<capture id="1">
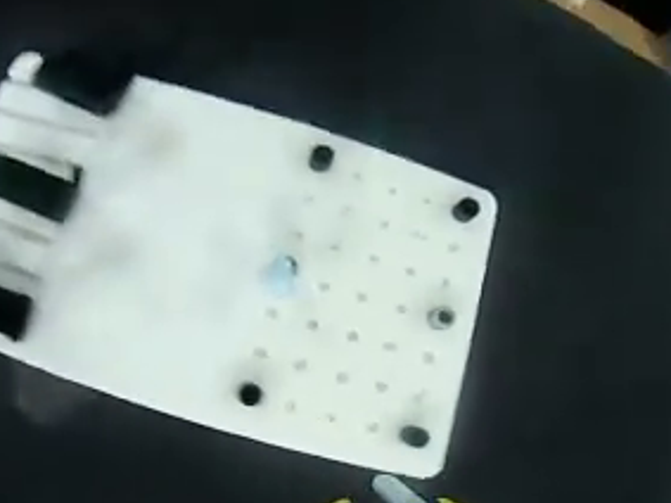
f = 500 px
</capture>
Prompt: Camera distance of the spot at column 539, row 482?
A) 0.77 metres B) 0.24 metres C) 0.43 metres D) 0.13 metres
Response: B

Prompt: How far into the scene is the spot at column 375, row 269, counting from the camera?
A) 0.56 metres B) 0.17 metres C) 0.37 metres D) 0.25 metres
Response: D

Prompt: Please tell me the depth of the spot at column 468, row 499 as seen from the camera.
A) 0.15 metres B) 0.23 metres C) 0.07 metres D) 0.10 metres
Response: B

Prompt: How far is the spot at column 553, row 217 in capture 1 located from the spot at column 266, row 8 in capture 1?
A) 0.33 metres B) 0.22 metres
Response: B

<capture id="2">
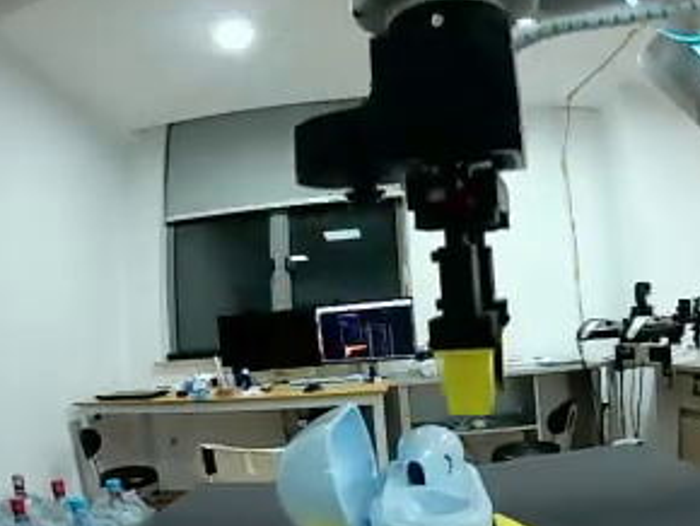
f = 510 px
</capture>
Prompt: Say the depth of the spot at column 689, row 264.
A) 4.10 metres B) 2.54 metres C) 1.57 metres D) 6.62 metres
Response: B

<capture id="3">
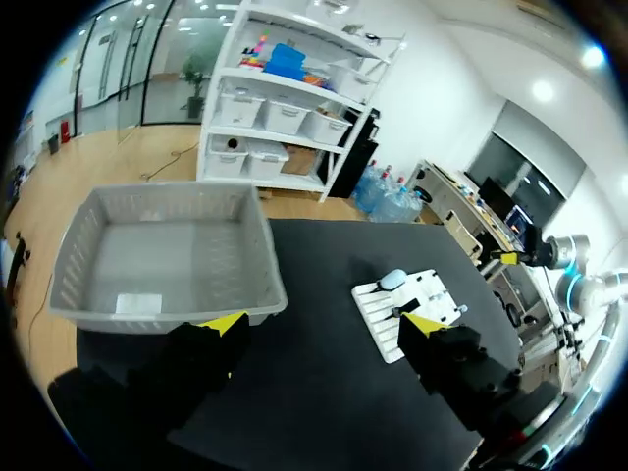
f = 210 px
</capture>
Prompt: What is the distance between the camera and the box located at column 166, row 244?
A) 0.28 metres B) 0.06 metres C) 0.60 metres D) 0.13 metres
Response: A

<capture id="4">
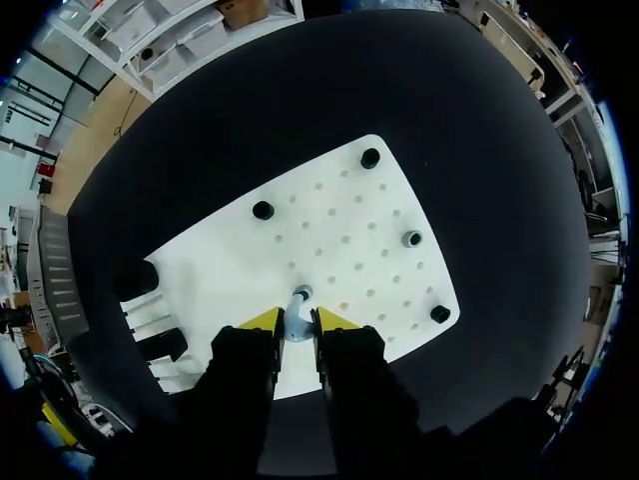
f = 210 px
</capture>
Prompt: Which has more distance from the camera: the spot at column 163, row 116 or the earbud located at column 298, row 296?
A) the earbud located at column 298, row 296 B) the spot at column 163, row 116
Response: B

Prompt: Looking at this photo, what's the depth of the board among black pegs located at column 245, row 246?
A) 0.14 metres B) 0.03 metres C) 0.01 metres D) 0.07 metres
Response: A

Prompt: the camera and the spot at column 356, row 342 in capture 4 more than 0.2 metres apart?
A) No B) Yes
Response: A

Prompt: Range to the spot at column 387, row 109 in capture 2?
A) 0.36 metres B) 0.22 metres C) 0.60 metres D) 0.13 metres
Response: B

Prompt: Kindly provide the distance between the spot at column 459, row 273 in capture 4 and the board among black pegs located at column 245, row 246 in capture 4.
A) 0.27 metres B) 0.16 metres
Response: B

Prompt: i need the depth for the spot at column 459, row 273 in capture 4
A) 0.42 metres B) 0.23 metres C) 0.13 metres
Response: C

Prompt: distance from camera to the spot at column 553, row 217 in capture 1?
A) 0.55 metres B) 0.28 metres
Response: B

